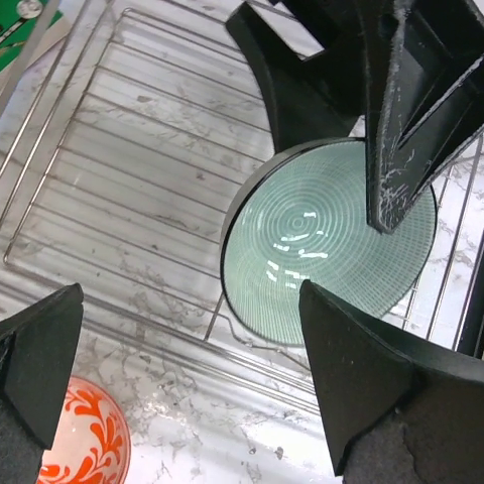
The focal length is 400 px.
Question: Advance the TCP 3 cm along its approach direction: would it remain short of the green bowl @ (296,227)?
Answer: Yep

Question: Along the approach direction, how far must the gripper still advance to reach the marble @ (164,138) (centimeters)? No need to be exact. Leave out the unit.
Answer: 26

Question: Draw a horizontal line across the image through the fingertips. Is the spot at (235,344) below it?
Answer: Yep

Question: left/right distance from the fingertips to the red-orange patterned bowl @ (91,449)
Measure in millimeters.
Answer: left: 87

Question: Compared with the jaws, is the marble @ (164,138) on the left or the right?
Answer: left

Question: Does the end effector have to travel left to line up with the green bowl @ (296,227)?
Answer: Nope

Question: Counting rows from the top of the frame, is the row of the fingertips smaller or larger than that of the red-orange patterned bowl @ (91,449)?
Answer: Smaller

